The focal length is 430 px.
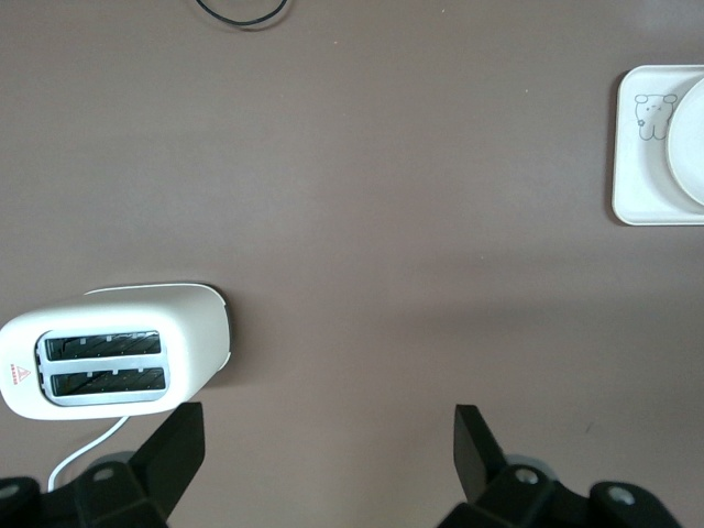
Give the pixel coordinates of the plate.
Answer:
(694, 150)

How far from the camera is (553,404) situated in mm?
639

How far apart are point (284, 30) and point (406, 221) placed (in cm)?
31.2

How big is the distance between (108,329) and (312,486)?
38.0 cm

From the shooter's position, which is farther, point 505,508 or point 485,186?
point 485,186

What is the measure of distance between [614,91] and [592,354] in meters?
0.381

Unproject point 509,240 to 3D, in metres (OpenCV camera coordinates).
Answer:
(0.223, -0.041, 0.615)

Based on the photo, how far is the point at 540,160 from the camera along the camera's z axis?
1.985ft

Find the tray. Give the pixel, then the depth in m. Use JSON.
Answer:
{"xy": [644, 193], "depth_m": 0.608}

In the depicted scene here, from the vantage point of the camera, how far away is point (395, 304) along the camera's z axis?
0.619 metres

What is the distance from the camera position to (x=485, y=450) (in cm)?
11.7

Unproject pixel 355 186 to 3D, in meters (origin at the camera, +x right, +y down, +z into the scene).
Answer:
(0.001, -0.116, 0.602)

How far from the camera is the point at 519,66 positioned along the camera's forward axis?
592 millimetres

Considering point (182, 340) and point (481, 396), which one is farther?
point (481, 396)

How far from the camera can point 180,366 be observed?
46.2 centimetres

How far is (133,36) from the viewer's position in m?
0.576

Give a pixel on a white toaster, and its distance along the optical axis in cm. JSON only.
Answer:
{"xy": [110, 359], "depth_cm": 48.1}

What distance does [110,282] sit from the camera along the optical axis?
60.7 cm

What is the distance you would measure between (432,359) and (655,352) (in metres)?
0.336
